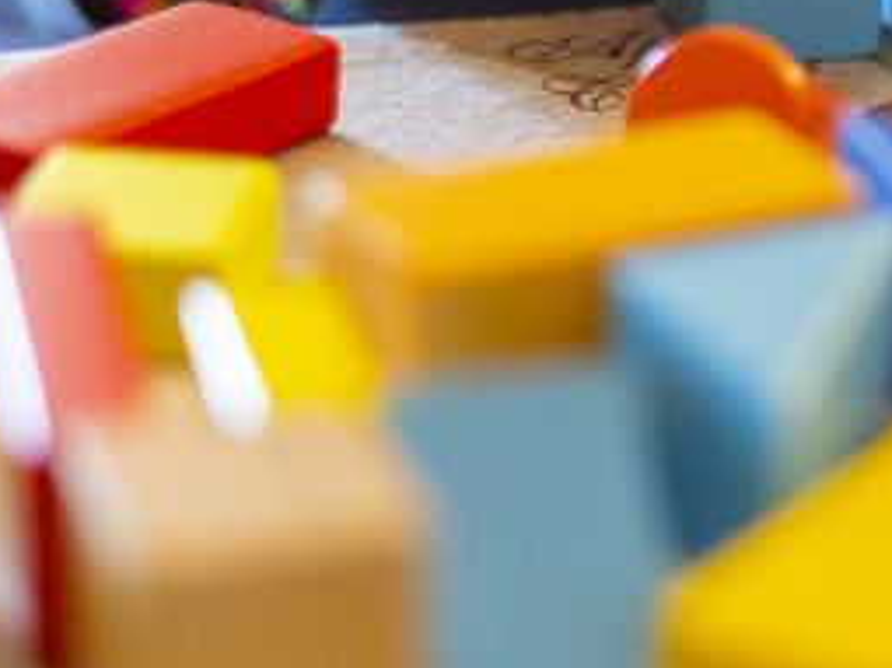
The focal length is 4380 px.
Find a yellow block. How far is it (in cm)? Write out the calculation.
Pixel: (550, 229)
Edges: (348, 292), (823, 159)
Size in the image = √((823 − 348)² + (292 − 159)²) = 493 px
Physical size ≈ 5.3 cm
Distance = focal length × physical size ÷ size in the image = 4380 × 5.3 ÷ 493 = 47.1 cm
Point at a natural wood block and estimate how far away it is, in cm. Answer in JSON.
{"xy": [246, 599], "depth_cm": 41.0}
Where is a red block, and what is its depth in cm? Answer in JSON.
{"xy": [47, 375], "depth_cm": 45.3}
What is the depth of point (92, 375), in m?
0.452
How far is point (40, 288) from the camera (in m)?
0.469
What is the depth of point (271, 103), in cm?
55.6
